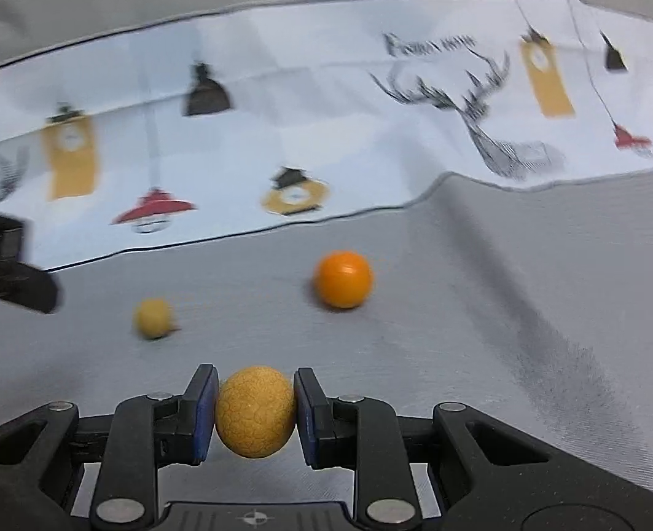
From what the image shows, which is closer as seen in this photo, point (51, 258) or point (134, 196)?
point (51, 258)

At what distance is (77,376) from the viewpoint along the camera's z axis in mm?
266

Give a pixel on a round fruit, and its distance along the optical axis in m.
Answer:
(343, 279), 0.303 m

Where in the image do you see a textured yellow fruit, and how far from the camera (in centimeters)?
(255, 419), 11.7 centimeters

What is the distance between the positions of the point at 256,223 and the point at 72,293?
168 mm

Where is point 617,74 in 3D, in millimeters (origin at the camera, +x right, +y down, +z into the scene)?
(461, -289, 563)

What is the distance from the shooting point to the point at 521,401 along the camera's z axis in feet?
0.78

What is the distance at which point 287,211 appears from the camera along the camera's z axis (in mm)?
409

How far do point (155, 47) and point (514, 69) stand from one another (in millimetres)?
449

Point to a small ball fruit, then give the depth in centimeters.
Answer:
(154, 318), 28.8 centimeters

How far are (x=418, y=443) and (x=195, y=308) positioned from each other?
0.829ft

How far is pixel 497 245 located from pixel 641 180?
279 mm

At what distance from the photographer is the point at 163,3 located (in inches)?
17.62

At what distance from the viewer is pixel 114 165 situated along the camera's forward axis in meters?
0.47

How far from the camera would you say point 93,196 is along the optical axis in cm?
44.6

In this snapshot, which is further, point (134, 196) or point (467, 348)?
point (134, 196)

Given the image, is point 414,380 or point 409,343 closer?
point 414,380

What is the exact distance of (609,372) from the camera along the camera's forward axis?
241 mm

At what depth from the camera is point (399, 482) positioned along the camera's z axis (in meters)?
0.07

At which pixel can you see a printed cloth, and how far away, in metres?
(323,135), 0.496 metres

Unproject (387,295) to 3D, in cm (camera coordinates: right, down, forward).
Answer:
(4.2, 2.0, 31.7)
